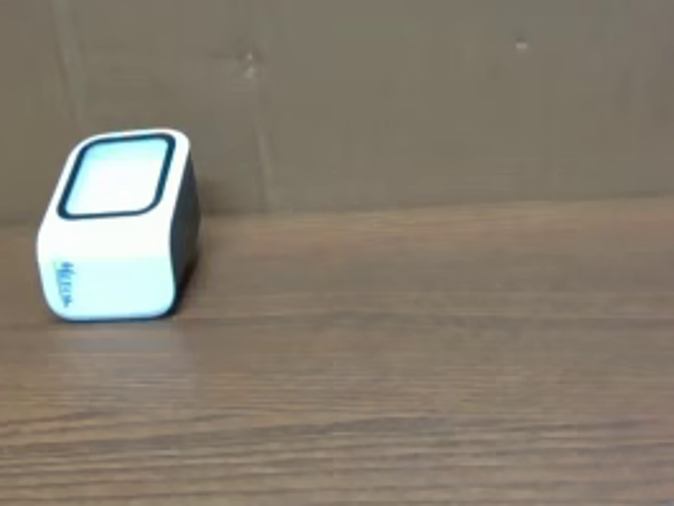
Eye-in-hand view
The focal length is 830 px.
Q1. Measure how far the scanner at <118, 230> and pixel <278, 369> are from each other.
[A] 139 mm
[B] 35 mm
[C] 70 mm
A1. [A]

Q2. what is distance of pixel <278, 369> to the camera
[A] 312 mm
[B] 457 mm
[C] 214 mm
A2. [B]

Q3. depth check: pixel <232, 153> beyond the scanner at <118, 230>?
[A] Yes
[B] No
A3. [A]

